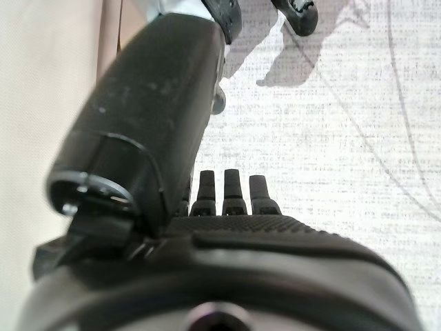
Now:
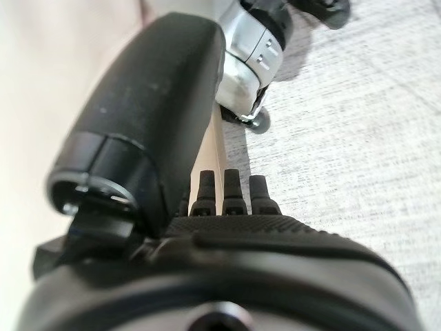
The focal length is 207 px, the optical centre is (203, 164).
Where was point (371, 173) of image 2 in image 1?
[293, 172]
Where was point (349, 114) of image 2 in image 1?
[290, 118]
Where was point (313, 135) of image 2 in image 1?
[257, 128]
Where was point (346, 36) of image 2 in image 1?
[307, 46]
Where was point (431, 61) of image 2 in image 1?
[367, 89]
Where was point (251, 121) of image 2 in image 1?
hidden
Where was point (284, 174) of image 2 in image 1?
[224, 157]
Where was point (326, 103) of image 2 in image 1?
[275, 103]
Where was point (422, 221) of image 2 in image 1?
[322, 220]
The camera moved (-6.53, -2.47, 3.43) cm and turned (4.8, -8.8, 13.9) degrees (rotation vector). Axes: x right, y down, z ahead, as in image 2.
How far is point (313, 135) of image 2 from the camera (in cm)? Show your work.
Same point in image 1: (257, 128)
Lens distortion: small
With the camera's turn undone = (257, 128) rotated by (-4.8, 8.8, -13.9) degrees = (283, 128)
Parallax in x = 283 − 313 = -30 px
Pixels from centre = 283 − 203 = 80 px
Depth = (focal length × move right − pixels from centre × move ahead) / parallax = (207 × (-6.53) − 80 × 3.43) / (-30) = (-1351.71 − 274.4) / (-30) = -1626.11 / (-30) = 54.2 cm
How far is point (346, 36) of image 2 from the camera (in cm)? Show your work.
Same point in image 1: (307, 46)
Lens distortion: small
With the camera's turn undone = (307, 46) rotated by (-4.8, 8.8, -13.9) degrees = (312, 34)
Parallax in x = 312 − 346 = -34 px
Pixels from centre = 312 − 203 = 109 px
Depth = (focal length × move right − pixels from centre × move ahead) / parallax = (207 × (-6.53) − 109 × 3.43) / (-34) = (-1351.71 − 373.87) / (-34) = -1725.58 / (-34) = 50.8 cm
